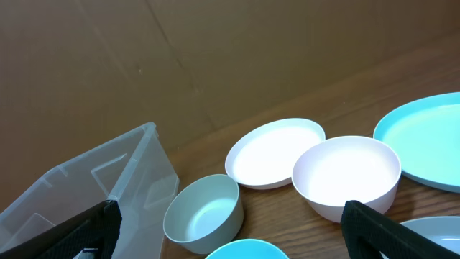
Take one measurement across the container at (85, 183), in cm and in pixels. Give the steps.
True size ≈ 28.8 cm
Opposite edges: (26, 190), (176, 190)
Size in pixels = 176 - 26 = 150 px
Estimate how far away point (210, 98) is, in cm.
61.3
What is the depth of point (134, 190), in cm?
31.8
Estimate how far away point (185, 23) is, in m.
0.534
